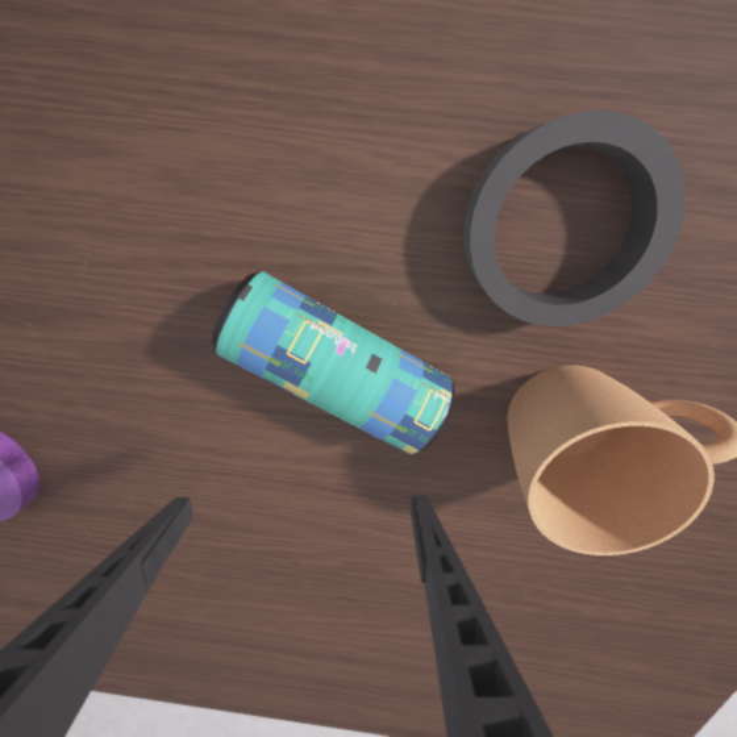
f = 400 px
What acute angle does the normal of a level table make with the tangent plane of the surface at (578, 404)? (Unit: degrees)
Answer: 3°
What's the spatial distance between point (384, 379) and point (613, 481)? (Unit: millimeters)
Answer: 162 mm
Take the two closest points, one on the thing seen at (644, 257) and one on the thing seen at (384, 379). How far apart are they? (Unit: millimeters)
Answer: 49 mm
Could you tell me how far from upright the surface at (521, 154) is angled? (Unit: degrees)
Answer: 90°
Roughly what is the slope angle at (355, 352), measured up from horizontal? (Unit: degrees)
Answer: 51°
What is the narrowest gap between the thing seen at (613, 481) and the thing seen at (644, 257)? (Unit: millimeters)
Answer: 33 mm
